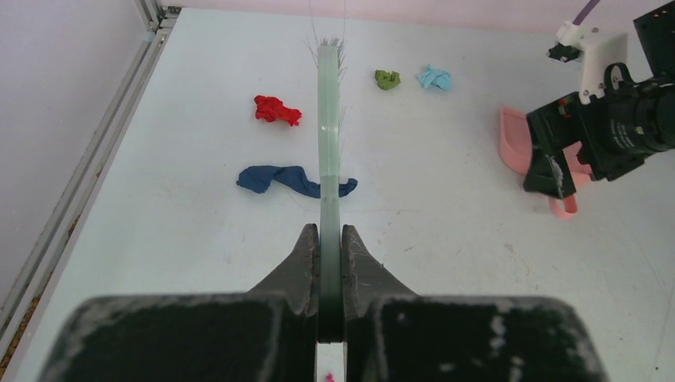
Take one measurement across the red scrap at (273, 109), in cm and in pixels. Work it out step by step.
Physical size ≈ 6.1 cm
Edges: (257, 107), (300, 114)
Apparent size = √((300 − 257)² + (114 − 107)²) = 44 px
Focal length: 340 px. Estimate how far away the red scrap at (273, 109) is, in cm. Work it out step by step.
Distance = focal length × physical size / apparent size = 340 × 6.1 / 44 = 47.1 cm
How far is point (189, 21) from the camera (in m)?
0.589
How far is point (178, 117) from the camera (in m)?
0.480
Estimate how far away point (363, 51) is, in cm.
57.3
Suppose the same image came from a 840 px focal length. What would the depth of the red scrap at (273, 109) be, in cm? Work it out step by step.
Distance = focal length × physical size / apparent size = 840 × 6.1 / 44 = 116.5 cm
